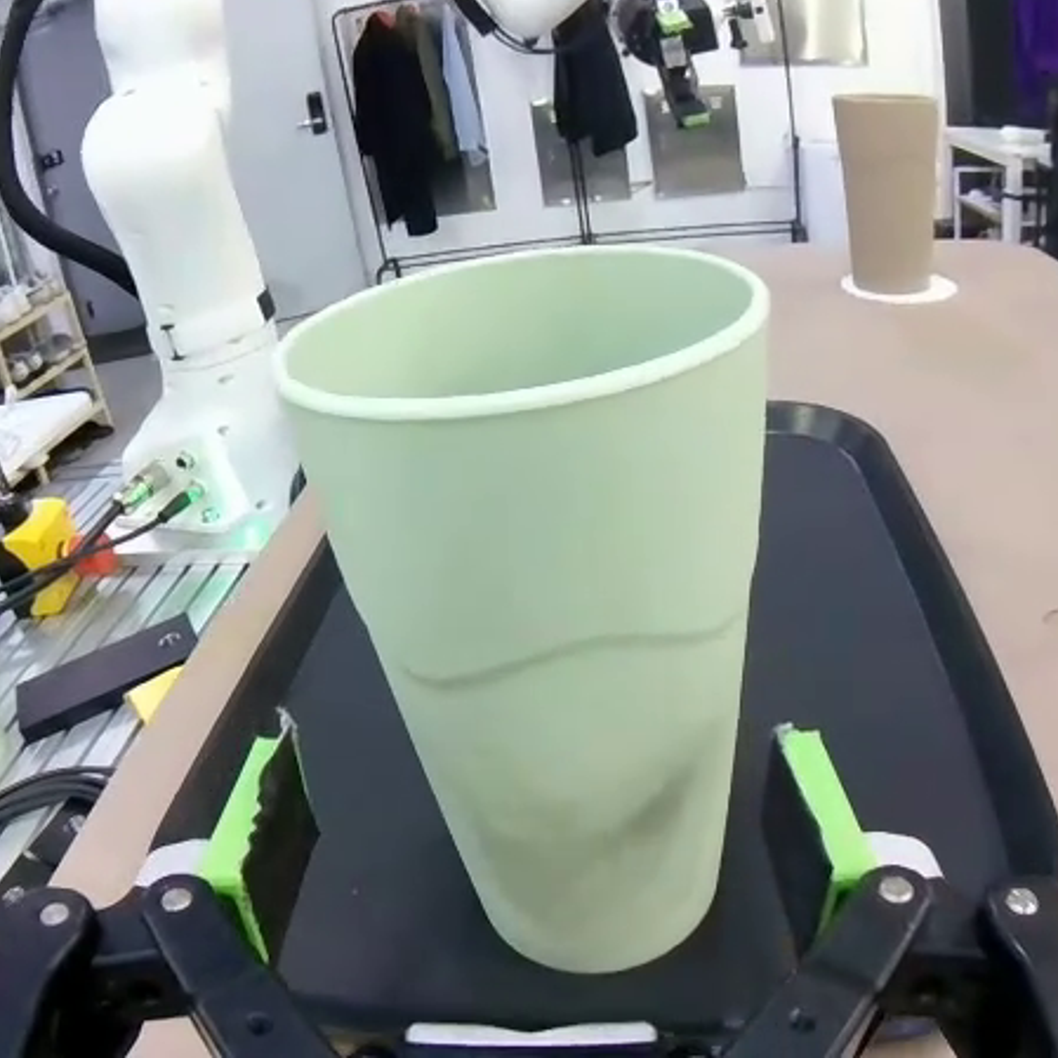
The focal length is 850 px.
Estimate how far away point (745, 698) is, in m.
0.273
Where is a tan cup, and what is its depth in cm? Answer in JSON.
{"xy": [887, 133], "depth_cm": 55.2}
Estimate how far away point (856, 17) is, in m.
3.233
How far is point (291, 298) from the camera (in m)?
4.033
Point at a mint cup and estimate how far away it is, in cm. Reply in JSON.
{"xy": [531, 427], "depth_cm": 10.9}
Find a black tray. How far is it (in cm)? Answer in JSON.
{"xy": [868, 644], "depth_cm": 28.4}
